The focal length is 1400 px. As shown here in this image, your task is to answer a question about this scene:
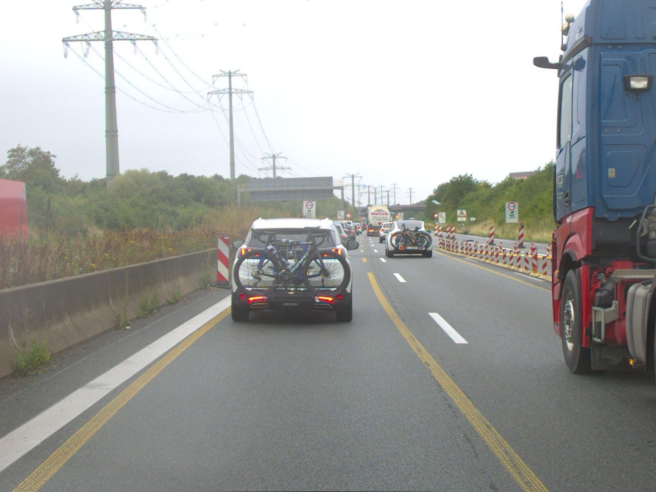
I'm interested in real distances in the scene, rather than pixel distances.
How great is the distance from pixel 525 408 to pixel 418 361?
4114mm

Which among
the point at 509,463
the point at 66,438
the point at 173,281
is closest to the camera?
the point at 509,463

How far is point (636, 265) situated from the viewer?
1289cm

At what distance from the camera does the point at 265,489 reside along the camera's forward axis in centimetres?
809

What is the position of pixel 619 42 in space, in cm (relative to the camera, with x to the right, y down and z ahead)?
(262, -182, 1265)

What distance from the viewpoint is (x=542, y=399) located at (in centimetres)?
1217

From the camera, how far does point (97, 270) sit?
20374mm

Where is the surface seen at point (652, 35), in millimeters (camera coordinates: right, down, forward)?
(2909, -1880, 12621)

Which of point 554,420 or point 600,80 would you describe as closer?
point 554,420

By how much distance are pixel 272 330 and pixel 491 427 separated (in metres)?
9.41

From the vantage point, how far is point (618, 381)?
1270 centimetres

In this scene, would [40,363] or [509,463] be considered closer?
[509,463]

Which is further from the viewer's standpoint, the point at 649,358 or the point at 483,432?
the point at 649,358

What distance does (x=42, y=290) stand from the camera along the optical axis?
15.0 metres

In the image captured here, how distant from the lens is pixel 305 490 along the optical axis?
807 cm

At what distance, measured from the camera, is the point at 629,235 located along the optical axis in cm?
1270

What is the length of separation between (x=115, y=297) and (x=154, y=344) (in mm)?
2273

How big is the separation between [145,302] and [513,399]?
1065 cm

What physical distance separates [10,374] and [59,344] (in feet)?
5.80

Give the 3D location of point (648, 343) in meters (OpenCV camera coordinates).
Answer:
(2.75, 0.83, 12.07)

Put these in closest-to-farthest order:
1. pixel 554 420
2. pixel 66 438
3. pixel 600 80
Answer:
1. pixel 66 438
2. pixel 554 420
3. pixel 600 80

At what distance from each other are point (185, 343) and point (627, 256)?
6.57 meters

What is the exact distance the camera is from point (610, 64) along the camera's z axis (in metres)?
12.6
